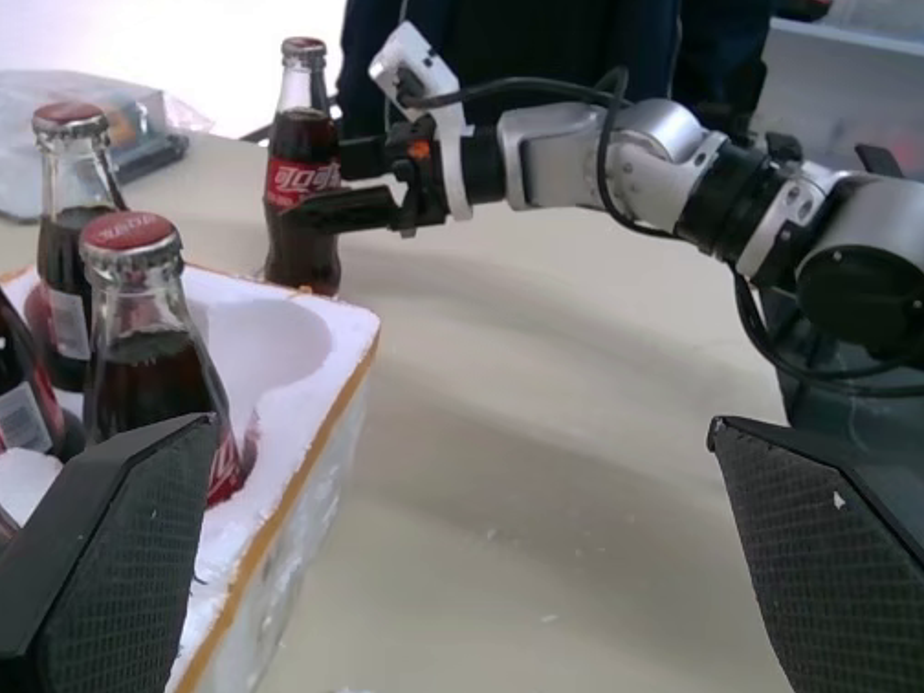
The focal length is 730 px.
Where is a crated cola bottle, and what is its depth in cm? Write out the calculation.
Position in the image: (153, 373)
Edge pixels: (88, 377), (206, 348)
Size in pixels = √((206 - 88)² + (377 - 348)²) = 122 px
Actual size ≈ 3.8 cm
Distance from the camera = focal length × actual size / size in pixels = 730 × 3.8 / 122 = 22.7 cm
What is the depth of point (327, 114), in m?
0.46
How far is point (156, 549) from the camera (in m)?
0.08
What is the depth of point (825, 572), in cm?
7.6
